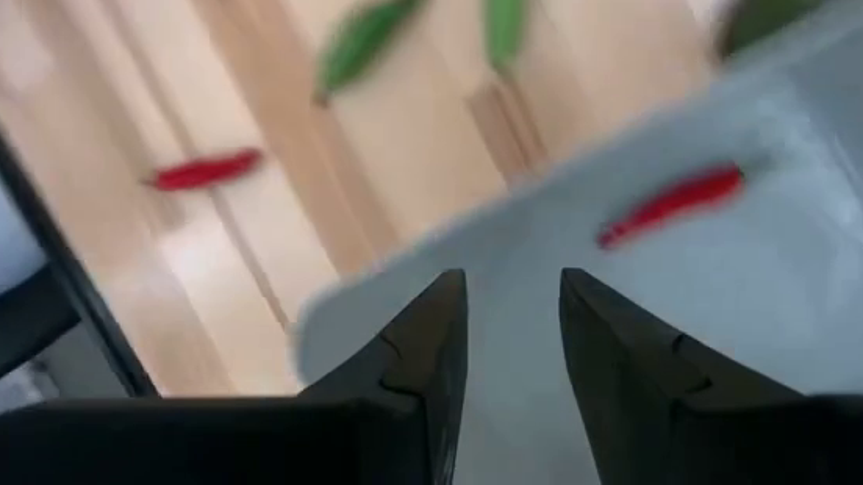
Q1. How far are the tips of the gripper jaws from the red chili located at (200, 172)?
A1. 18.0 cm

